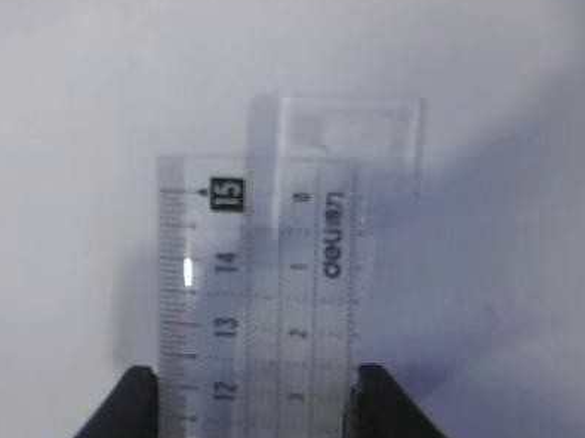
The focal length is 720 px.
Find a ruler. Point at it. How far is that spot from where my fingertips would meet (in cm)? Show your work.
Where the fingertips would meet: at (251, 387), depth ≈ 12.1 cm
Ruler: at (259, 234), depth ≈ 10.2 cm
Forward = object depth - fingertip depth = 10.2 - 12.1 = -1.9 cm
Right of the fingertips ≈ 0.1 cm
Down from the fingertips ≈ -2.6 cm
Total distance = √(forward² + right² + down²) = √((-1.9)² + 0.1² + (-2.6)²) = 3.2 cm
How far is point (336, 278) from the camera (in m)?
0.103
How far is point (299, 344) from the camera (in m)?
0.105
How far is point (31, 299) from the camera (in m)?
0.135
